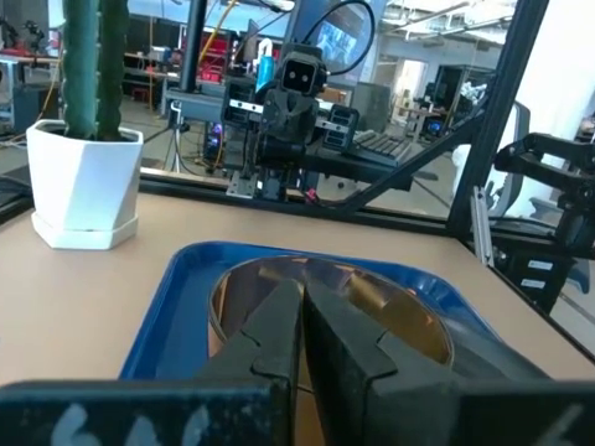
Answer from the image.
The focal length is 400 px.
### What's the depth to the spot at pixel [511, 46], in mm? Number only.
694

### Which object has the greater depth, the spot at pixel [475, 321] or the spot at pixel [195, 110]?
spot at pixel [195, 110]

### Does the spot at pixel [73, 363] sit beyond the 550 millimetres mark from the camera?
no

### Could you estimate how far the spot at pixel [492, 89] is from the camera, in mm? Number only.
727

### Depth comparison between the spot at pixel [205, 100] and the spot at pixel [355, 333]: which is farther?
spot at pixel [205, 100]

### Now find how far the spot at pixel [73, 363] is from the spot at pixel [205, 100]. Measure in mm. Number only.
1023

